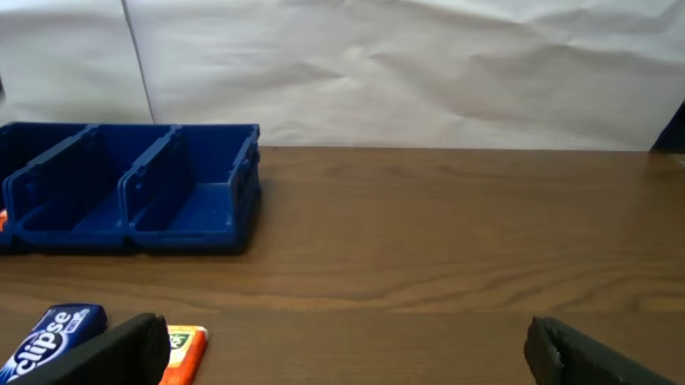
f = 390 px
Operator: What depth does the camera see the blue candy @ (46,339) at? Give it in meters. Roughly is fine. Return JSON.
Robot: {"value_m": 0.26}
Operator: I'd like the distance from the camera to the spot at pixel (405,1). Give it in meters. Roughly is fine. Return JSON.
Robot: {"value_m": 0.51}
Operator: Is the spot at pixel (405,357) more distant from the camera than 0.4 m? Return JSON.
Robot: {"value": false}
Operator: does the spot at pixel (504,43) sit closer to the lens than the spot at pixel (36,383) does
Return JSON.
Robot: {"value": false}
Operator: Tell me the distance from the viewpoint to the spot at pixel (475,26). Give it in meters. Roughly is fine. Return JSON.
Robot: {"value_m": 0.53}
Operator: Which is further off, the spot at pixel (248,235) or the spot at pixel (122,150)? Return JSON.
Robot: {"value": "spot at pixel (122,150)"}
